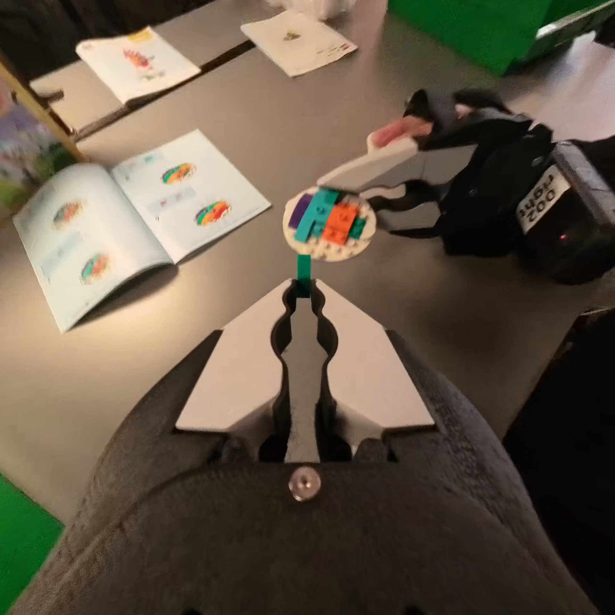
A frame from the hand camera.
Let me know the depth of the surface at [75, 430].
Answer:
212 millimeters
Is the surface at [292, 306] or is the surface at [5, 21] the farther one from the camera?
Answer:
the surface at [5, 21]
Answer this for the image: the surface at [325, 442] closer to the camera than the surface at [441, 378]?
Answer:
no
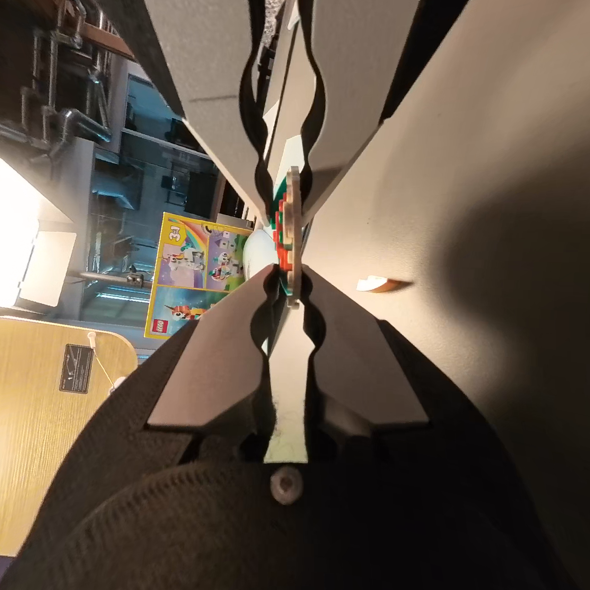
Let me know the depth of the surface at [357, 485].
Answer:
50 millimeters
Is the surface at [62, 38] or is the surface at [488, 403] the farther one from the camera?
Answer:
the surface at [62, 38]
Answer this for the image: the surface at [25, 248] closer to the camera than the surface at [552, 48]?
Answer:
no
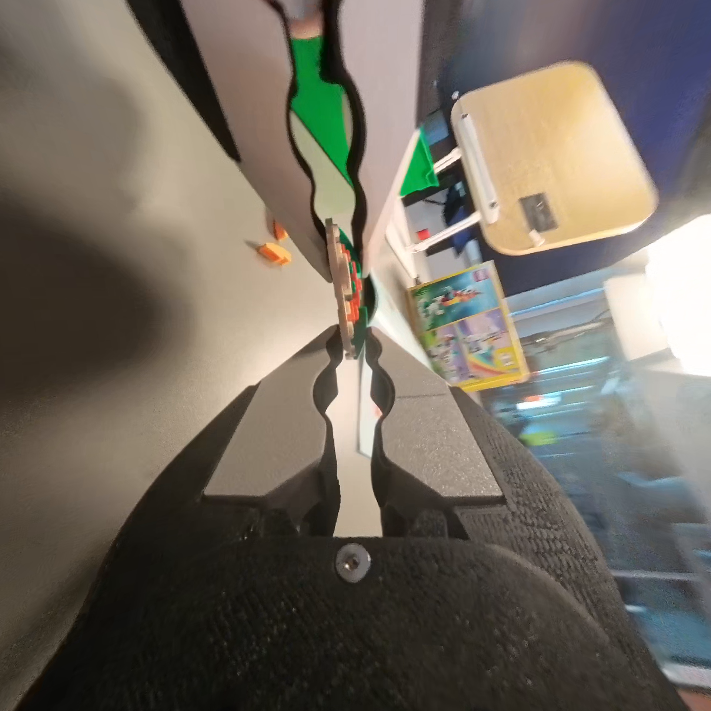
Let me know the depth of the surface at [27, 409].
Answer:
85 millimeters
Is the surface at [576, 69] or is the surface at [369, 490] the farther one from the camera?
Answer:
the surface at [576, 69]
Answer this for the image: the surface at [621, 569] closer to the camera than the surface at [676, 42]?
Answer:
no
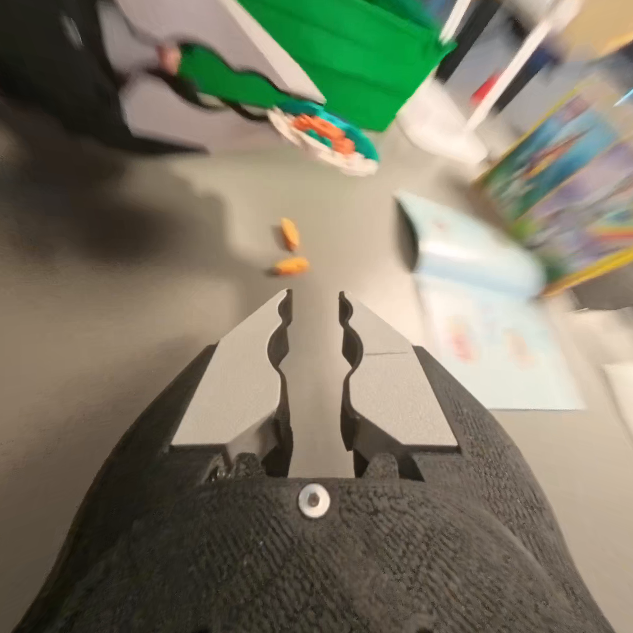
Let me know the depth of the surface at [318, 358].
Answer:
183 millimeters
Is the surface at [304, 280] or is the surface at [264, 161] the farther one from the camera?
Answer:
the surface at [264, 161]
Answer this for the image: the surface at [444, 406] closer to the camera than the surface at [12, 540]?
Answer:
yes
